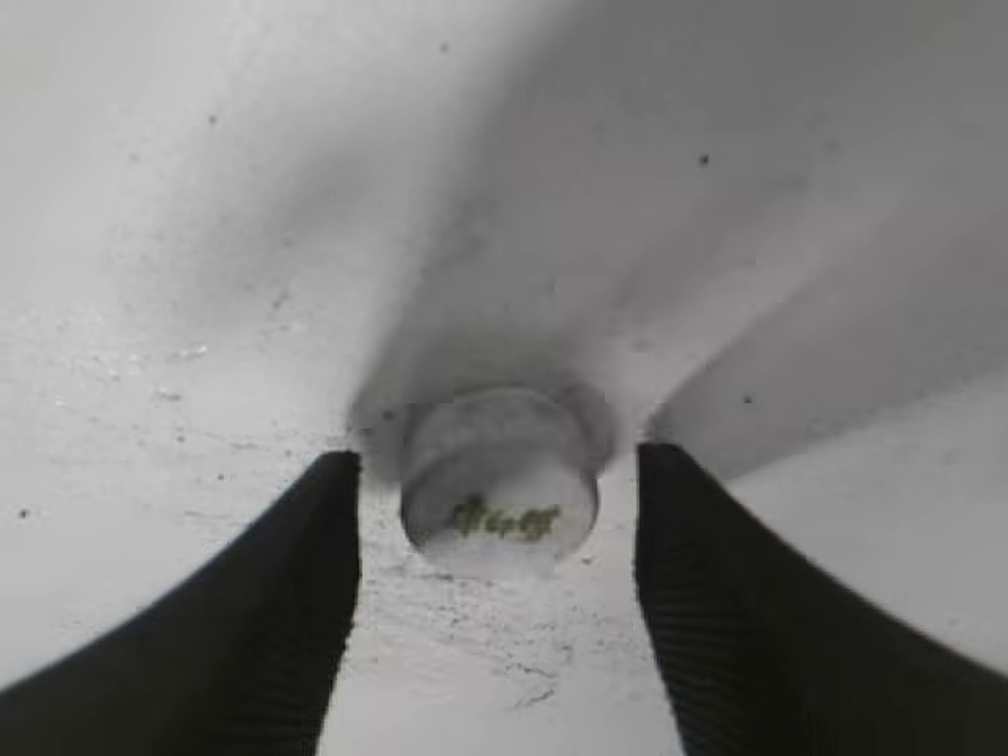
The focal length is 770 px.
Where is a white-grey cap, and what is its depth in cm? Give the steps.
Pixel: (500, 501)
Edges: (399, 481), (597, 481)
Apparent size = 597 − 399 = 198 px
Actual size ≈ 2.8 cm
Depth = focal length × actual size / apparent size = 770 × 2.8 / 198 = 10.9 cm
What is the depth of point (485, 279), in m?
0.102
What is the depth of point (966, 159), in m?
0.087
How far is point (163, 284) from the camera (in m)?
0.107
